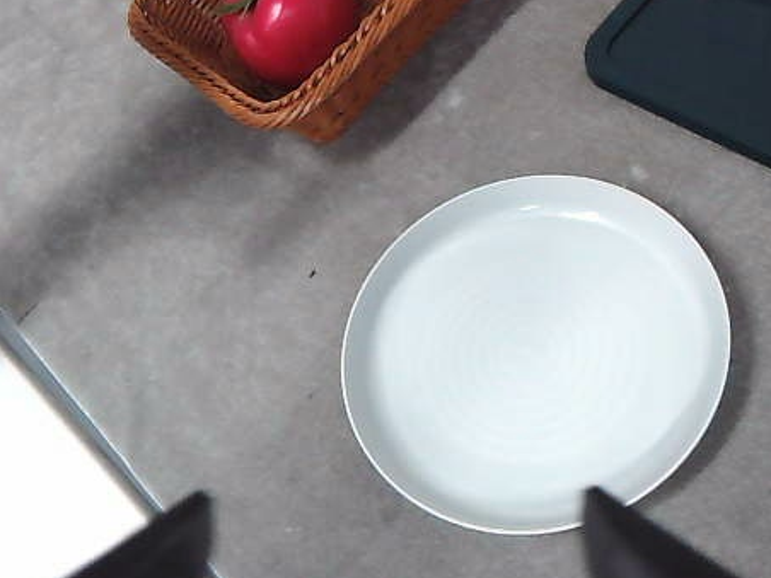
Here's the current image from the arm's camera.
If the white plate at x=538, y=338 swapped spots with whatever lies at the centre of the frame, would the centre item head left or right?
right
Do you disagree or agree: the gripper isn't to the left of the tomato at x=290, y=7 in the wrist camera image.
agree
